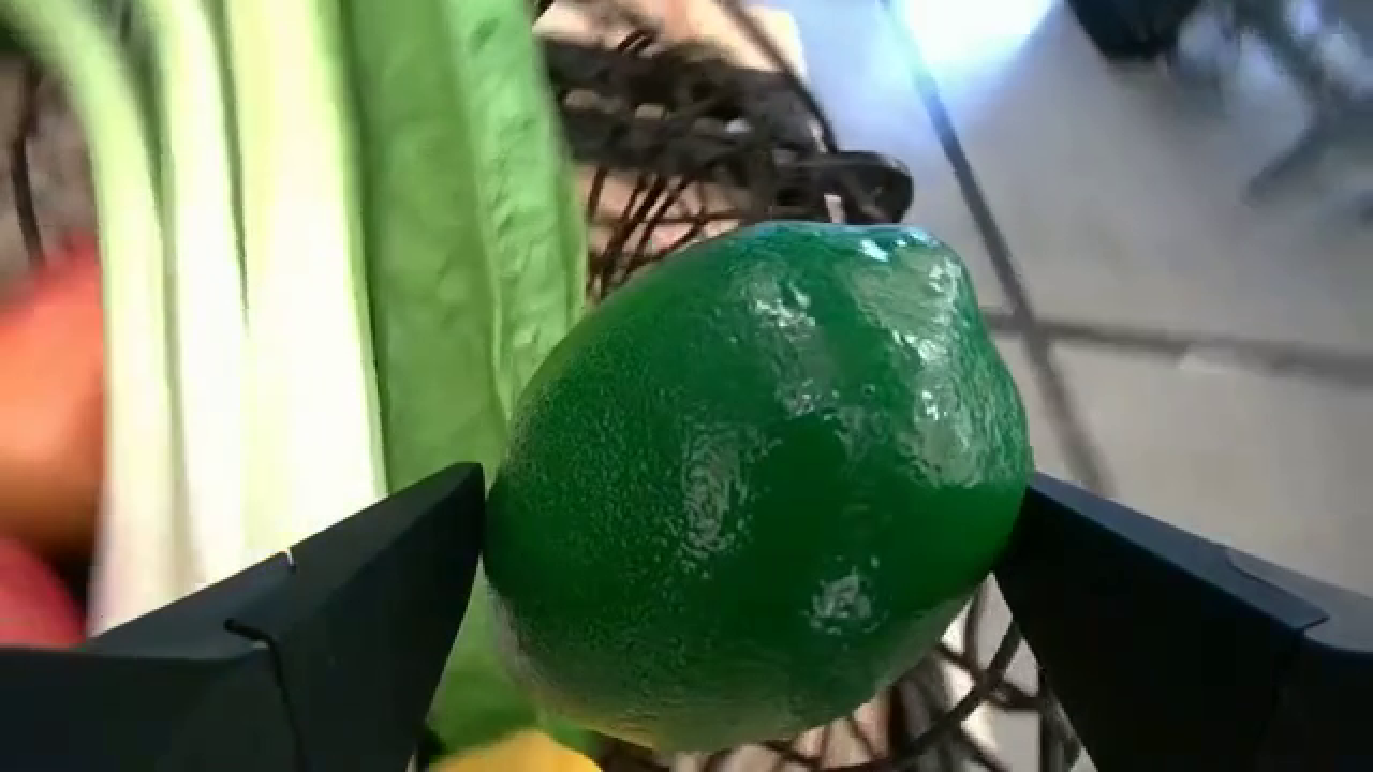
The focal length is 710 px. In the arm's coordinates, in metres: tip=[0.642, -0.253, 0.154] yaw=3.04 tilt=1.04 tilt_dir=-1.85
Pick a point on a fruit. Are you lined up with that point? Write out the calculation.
Fruit: at (760, 485)
Spot straight below the gripper: (756, 511)
Error right in the picture ~ -0.011 m
Error up in the picture ~ -0.013 m (measured in the arm's xy plane; from this camera angle, the point appears above the landing spot)
Picture right, in the arm's axes = (cos(yaw), sin(yaw)) = (cos(3.04), sin(3.04)) = (-0.995, 0.101)
Picture up, in the arm's axes = (-sin(yaw), cos(yaw)) = (-0.101, -0.995)
Move = error right * picture right + error up * picture up = -0.011 * (-0.995, 0.101) + (-0.013) * (-0.101, -0.995) = (0.012, 0.012) m
New position = tip + move = (0.642, -0.253) + (0.012, 0.012) = (0.654, -0.241) m
Distance to move = sqrt(0.012**2 + 0.012**2) = 0.017 m
Lined up (within 0.02 m)? 0.017 < 0.02, so yes
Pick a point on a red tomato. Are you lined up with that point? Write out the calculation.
Red tomato: at (39, 631)
Spot straight below the gripper: (756, 511)
Error right in the picture ~ -0.112 m
Error up in the picture ~ -0.010 m
Picture right, in the arm's axes = (cos(yaw), sin(yaw)) = (cos(3.04), sin(3.04)) = (-0.995, 0.101)
Picture up, in the arm's axes = (-sin(yaw), cos(yaw)) = (-0.101, -0.995)
Move = error right * picture right + error up * picture up = -0.112 * (-0.995, 0.101) + (-0.010) * (-0.101, -0.995) = (0.112, -0.001) m
New position = tip + move = (0.642, -0.253) + (0.112, -0.001) = (0.754, -0.254) m
Distance to move = sqrt(0.112**2 + (-0.001)**2) = 0.112 m
Lined up (within 0.02 m)? 0.112 >= 0.02, so no
